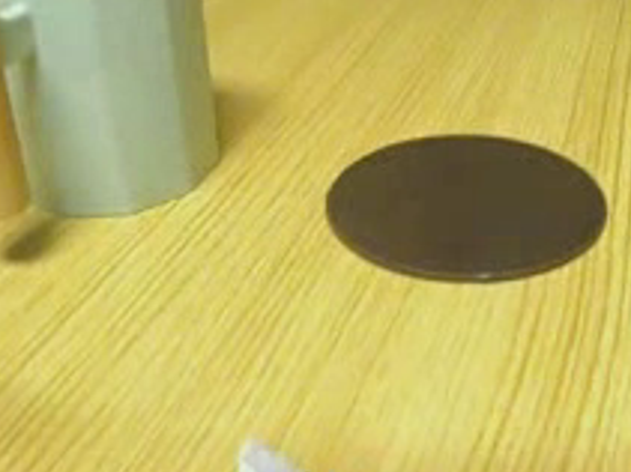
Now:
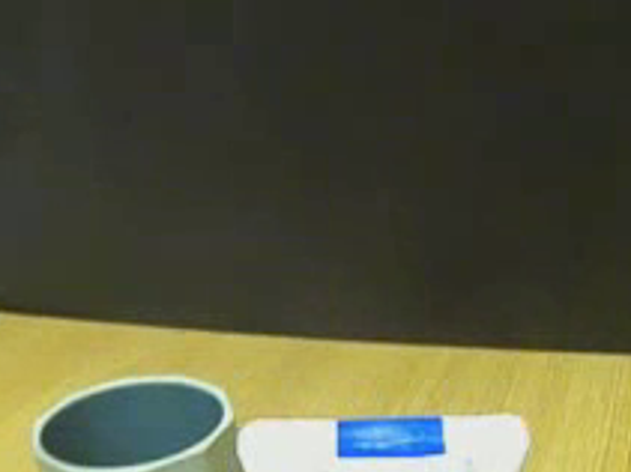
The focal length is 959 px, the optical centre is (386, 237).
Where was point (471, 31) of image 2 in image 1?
out of view
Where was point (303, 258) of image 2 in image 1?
out of view
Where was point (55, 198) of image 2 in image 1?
out of view
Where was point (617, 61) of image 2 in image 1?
out of view
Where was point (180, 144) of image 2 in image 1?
out of view
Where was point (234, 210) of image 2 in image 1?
out of view
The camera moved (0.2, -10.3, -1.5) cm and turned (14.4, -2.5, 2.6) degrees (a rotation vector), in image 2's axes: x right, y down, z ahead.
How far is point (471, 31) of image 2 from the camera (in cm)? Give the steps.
Same point in image 1: out of view, so can't triangulate
Estimated depth ≈ 47.0 cm
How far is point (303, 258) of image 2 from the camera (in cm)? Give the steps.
Same point in image 1: out of view, so can't triangulate
Estimated depth ≈ 56.8 cm
